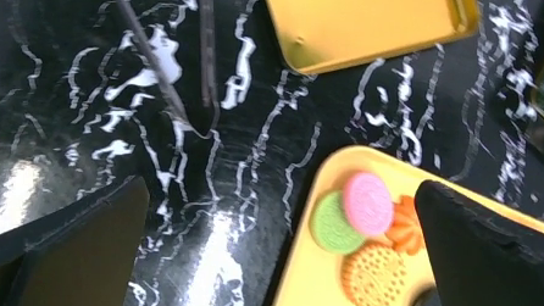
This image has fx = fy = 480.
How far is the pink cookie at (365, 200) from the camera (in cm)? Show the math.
Actual size ≈ 4.5 cm
Edge pixels: (355, 175), (379, 235)
Apparent size = √((379 − 355)² + (235 − 175)²) = 65 px
Distance = focal length × actual size ÷ apparent size = 480 × 4.5 ÷ 65 = 33.2 cm
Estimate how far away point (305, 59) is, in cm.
34.2
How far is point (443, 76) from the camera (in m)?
0.383
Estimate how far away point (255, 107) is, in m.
0.328
